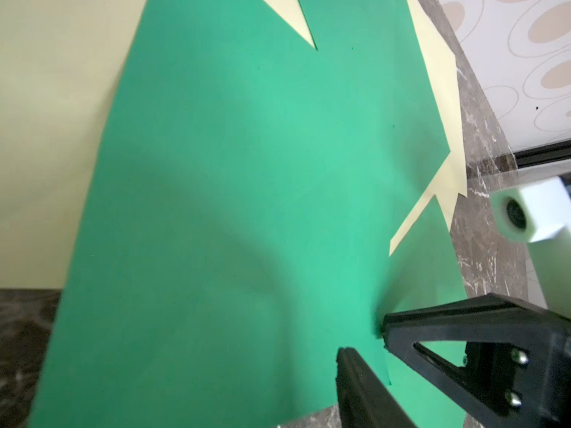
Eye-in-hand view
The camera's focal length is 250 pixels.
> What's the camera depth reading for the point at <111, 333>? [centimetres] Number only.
7.8
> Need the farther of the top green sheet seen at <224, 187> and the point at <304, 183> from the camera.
point at <304, 183>
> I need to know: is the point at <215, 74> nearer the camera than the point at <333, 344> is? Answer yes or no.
Yes.
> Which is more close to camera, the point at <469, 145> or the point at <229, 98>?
point at <229, 98>
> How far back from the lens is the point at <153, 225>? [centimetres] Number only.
9.0
